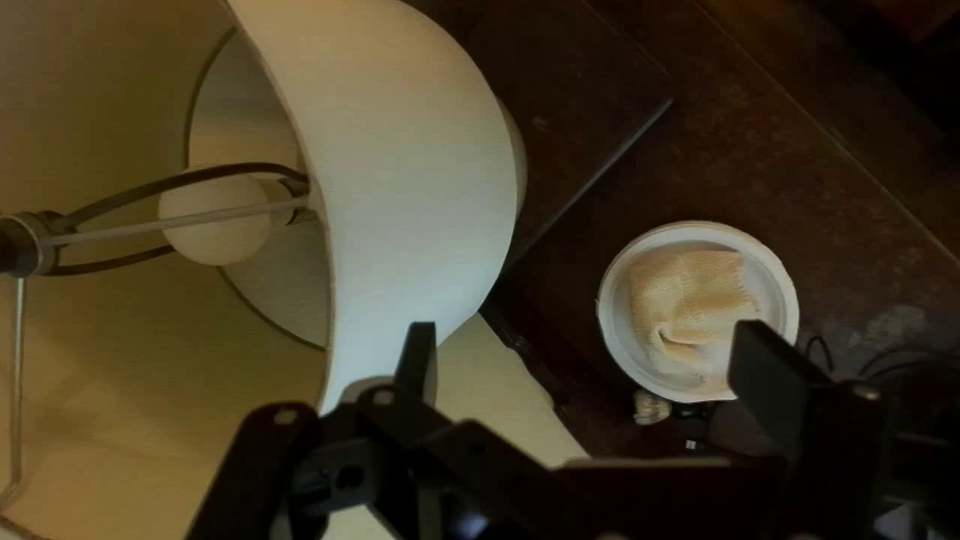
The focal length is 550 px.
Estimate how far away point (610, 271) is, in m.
0.77
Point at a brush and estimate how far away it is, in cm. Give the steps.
Location: (652, 409)
Edges: (635, 407), (671, 408)
Span in pixels = √((671 − 635)² + (408 − 407)²) = 36 px
Physical span ≈ 5.4 cm
Distance from the camera = focal length × physical span / span in pixels = 550 × 5.4 / 36 = 82.5 cm
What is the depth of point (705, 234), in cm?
72.6
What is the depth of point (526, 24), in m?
0.64
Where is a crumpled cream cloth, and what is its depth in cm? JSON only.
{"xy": [689, 301], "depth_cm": 73.1}
